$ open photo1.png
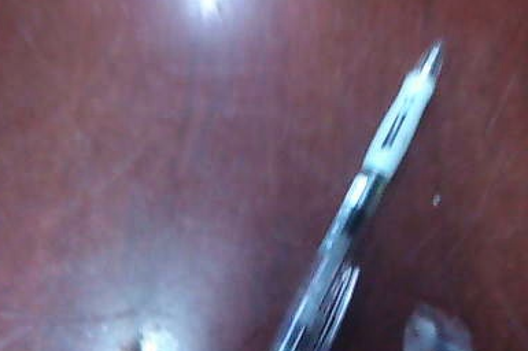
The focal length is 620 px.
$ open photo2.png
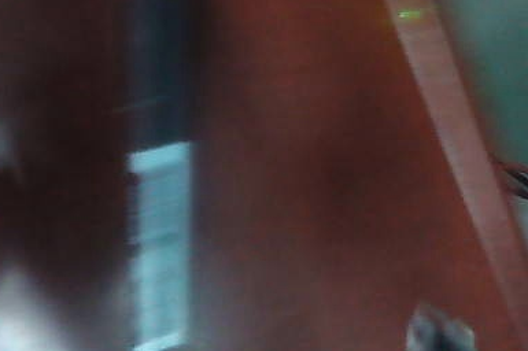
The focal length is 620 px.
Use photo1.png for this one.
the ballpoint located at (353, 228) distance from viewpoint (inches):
8.1
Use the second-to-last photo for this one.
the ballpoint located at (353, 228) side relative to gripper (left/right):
right
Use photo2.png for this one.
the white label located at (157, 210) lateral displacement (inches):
left by 0.5
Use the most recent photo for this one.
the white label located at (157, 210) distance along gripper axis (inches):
2.8
